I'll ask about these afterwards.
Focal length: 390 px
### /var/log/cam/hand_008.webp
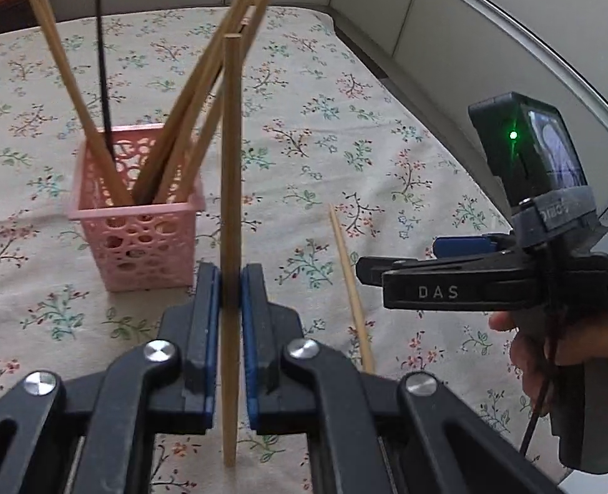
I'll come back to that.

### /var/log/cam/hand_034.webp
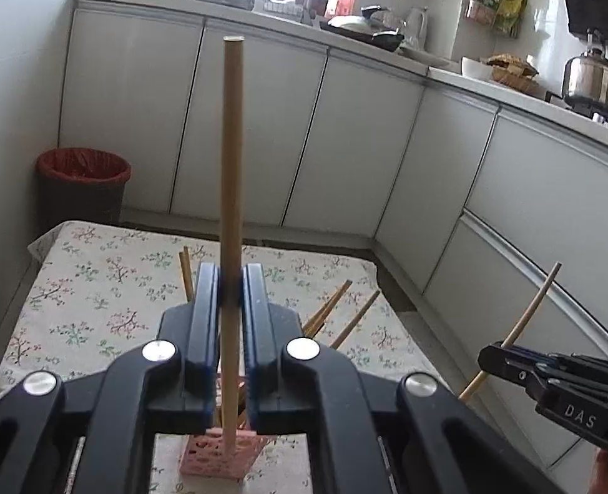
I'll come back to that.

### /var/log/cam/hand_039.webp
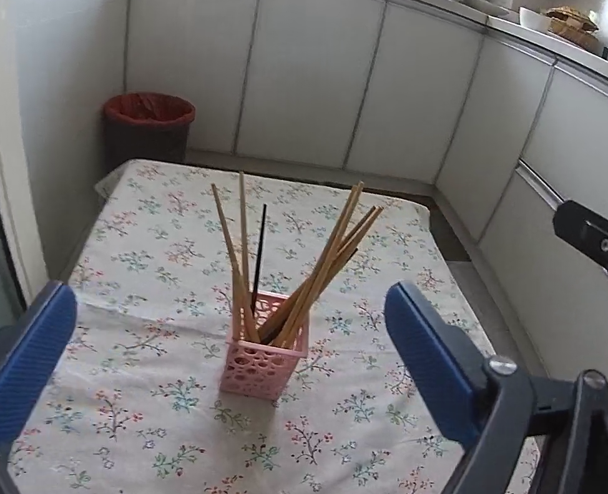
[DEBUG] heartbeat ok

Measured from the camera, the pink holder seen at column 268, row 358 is 35.6 cm away.
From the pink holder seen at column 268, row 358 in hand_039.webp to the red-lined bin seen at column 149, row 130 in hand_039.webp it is 74.2 cm.
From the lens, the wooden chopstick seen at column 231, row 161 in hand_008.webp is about 10.4 cm away.
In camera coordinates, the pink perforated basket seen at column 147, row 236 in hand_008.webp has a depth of 21.8 cm.
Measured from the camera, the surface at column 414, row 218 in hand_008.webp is 37.1 cm away.
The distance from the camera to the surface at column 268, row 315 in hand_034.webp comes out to 9.8 cm.
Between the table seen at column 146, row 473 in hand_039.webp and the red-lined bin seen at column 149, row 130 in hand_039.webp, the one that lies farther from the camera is the red-lined bin.
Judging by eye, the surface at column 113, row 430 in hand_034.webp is 5.6 cm from the camera.
